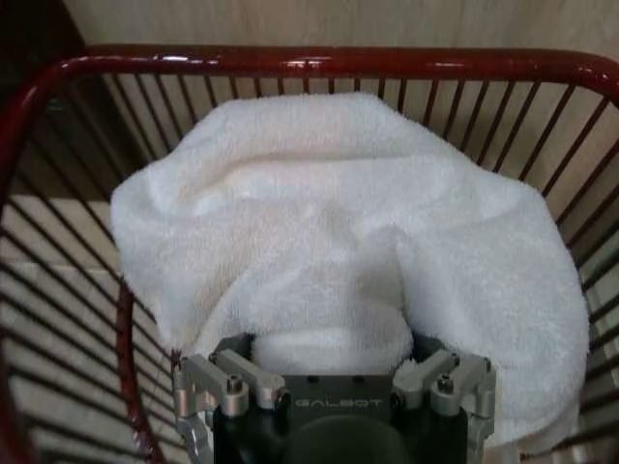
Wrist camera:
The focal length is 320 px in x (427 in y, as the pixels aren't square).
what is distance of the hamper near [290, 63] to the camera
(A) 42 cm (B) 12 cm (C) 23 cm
C

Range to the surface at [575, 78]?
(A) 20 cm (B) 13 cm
A

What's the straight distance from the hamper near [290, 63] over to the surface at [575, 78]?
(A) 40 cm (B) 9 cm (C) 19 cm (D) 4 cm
C

